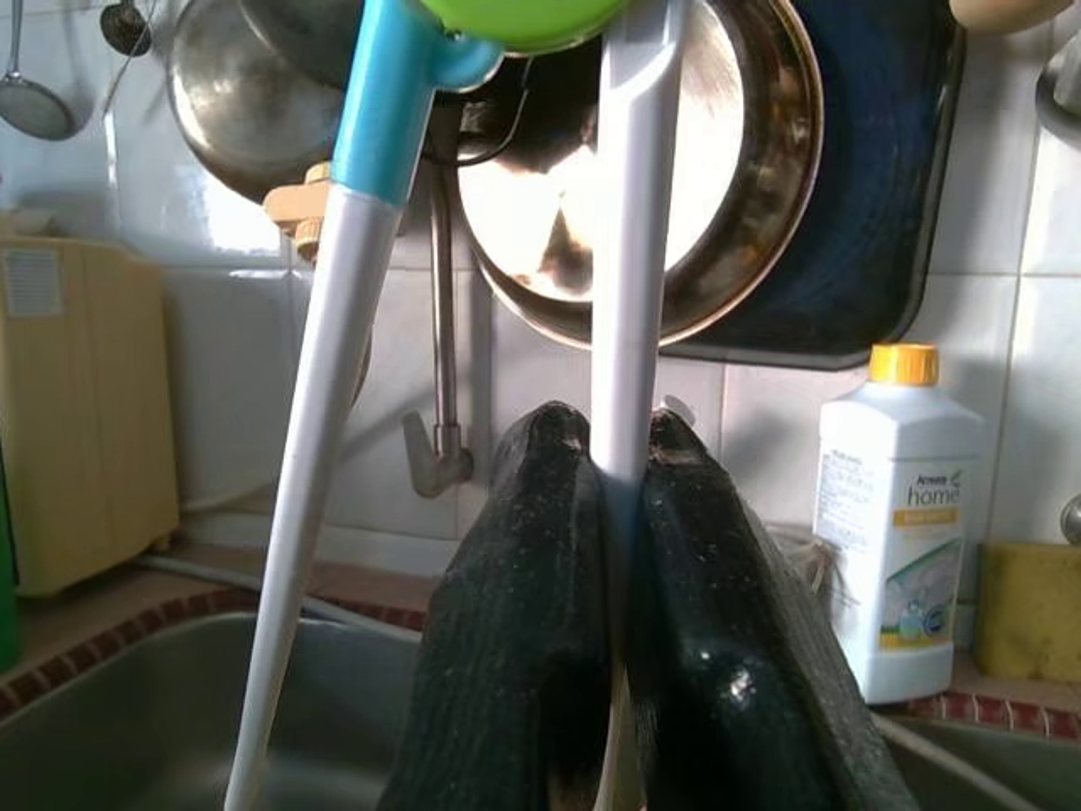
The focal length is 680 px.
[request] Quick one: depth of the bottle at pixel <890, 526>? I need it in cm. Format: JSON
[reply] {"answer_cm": 40.6}
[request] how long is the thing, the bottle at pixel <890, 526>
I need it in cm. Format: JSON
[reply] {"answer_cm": 22.6}
